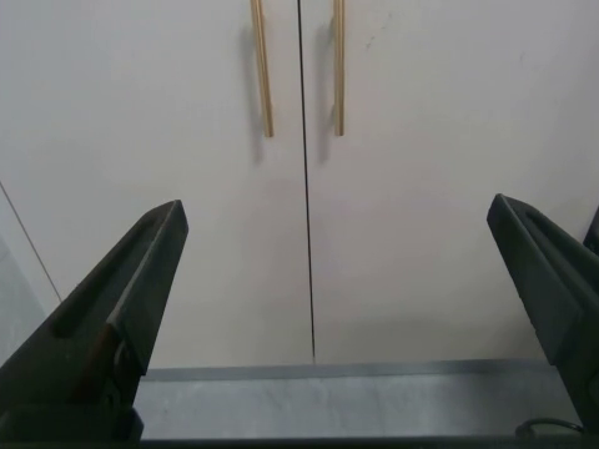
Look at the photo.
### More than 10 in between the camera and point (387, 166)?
Yes.

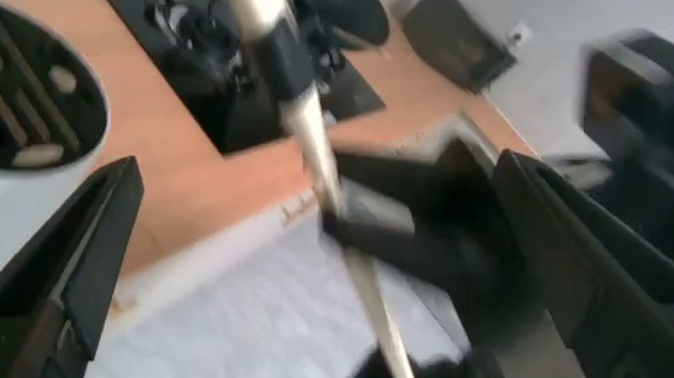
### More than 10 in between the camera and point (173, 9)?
Yes.

